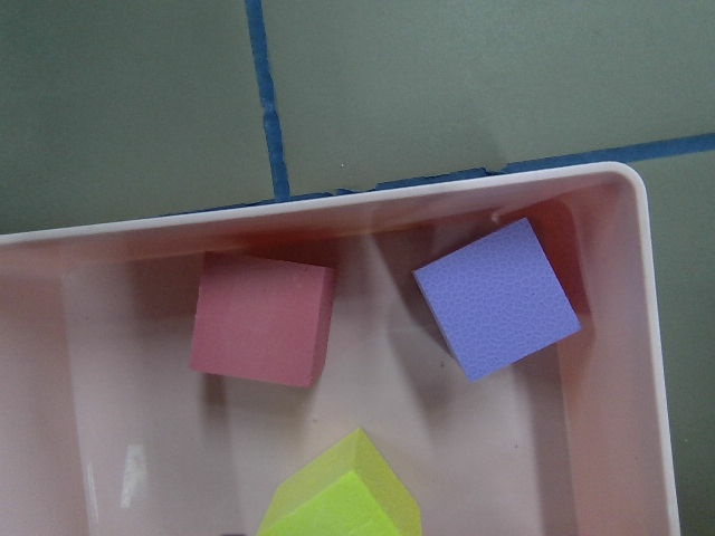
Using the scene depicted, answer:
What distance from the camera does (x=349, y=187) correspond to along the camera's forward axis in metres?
0.32

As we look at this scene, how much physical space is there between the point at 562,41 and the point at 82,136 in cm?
30.5

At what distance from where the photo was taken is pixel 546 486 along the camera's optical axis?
313 mm

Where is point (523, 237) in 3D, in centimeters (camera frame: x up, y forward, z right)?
(1.4, 25.5, 8.1)

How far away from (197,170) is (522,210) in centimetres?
20.1

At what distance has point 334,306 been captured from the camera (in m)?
0.32

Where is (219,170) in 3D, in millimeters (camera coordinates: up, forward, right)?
(60, 325, -88)

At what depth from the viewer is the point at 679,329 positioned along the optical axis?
1.018ft

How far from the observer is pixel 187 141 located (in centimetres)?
32.6

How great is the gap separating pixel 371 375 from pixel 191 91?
0.21m

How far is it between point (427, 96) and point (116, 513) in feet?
1.07

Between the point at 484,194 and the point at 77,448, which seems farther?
the point at 77,448

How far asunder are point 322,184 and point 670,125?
0.21m

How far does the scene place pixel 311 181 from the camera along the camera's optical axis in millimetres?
321

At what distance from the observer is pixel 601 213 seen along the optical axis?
242mm

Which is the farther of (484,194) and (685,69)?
(685,69)

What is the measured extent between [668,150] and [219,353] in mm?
286

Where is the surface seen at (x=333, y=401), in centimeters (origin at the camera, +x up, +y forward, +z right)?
(-8.4, 31.9, -1.6)

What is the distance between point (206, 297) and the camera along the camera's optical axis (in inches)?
10.42

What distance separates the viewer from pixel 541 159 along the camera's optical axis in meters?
0.31
